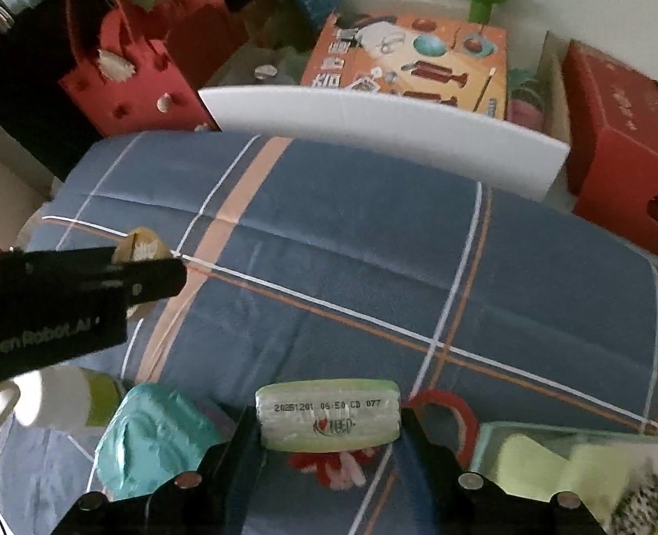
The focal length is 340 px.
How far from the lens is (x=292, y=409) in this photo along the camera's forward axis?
4.14 inches

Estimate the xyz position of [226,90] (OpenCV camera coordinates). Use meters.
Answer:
(-0.117, -0.213, 0.354)

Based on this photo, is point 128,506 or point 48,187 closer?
point 128,506

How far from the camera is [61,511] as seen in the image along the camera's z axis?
20.5 centimetres

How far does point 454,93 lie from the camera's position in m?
0.32

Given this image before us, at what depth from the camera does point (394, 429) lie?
103mm

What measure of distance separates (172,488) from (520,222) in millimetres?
298

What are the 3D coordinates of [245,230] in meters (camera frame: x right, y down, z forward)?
(-0.073, -0.033, 0.296)

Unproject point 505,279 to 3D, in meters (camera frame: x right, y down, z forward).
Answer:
(0.136, 0.005, 0.241)

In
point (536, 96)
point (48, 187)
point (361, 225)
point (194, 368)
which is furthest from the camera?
point (48, 187)

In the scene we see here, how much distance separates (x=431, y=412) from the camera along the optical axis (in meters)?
0.21

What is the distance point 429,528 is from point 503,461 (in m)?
0.14

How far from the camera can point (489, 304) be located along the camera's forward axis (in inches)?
9.22

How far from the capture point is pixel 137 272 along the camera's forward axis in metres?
0.13

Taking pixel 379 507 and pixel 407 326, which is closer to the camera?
pixel 379 507

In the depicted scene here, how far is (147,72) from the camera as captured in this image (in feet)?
1.21

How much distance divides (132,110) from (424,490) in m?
0.59

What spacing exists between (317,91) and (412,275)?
0.21 m

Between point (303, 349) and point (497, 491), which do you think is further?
point (303, 349)

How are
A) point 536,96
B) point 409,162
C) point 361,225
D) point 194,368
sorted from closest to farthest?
point 194,368
point 361,225
point 409,162
point 536,96

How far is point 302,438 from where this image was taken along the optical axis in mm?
103

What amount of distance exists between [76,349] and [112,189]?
372 millimetres

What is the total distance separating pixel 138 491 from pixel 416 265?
0.24 meters
